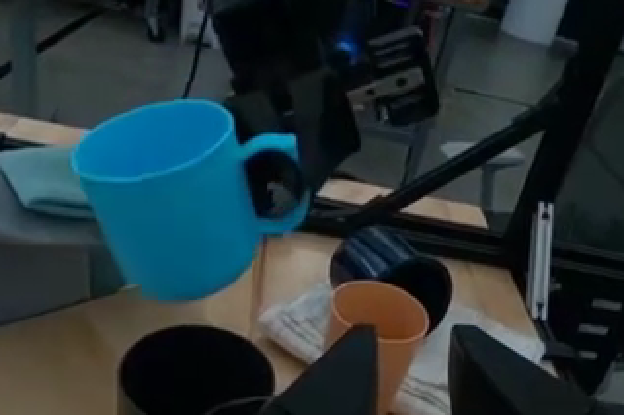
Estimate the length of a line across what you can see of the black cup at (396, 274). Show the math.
True span ≈ 12.5 cm
Opposite edges: (337, 248), (451, 299)
Span in pixels = sqrt((451 - 337)^2 + (299 - 248)^2) = 125 px
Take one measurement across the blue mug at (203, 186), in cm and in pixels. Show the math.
True span ≈ 11.3 cm
Opposite edges: (104, 232), (298, 144)
Span in pixels = sqrt((298 - 104)^2 + (232 - 144)^2) = 213 px
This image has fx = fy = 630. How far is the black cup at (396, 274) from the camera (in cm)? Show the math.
Distance from the camera = focal length * true span / span in pixels = 630 * 12.5 / 125 = 63.0 cm
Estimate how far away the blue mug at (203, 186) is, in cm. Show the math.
Distance from the camera = focal length * true span / span in pixels = 630 * 11.3 / 213 = 33.4 cm
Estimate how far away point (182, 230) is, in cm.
32.9
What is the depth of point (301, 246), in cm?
79.5
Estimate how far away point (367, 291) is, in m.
0.509
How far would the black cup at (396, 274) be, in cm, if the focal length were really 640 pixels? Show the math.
Distance from the camera = focal length * true span / span in pixels = 640 * 12.5 / 125 = 64.0 cm
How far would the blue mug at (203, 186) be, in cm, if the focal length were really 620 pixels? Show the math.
Distance from the camera = focal length * true span / span in pixels = 620 * 11.3 / 213 = 32.9 cm
